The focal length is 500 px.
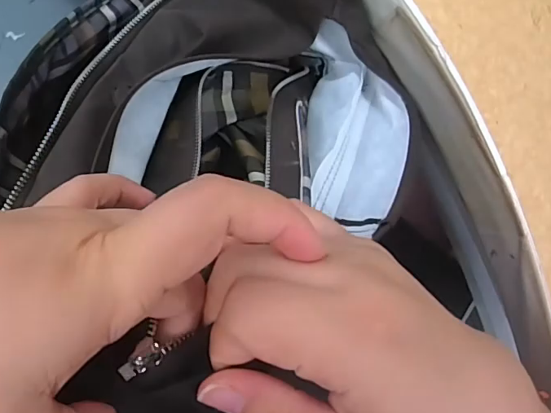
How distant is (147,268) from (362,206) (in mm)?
156

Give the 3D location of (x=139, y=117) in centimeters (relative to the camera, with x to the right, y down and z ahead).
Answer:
(-6.4, -4.3, 23.2)

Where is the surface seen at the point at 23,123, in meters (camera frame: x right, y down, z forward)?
(-0.141, -0.050, 0.258)

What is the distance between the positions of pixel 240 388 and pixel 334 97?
7.44 inches

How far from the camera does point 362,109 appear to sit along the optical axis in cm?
29.5

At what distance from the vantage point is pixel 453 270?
0.490 meters

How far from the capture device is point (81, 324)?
4.12 inches

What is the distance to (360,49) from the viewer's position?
0.277 metres

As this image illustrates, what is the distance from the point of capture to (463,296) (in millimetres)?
492

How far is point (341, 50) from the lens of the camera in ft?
0.974

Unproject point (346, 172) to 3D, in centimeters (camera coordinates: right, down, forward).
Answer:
(3.9, -1.8, 26.9)

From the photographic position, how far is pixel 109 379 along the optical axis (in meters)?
0.142

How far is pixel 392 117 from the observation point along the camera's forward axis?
0.911ft

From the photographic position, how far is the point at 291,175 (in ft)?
0.743
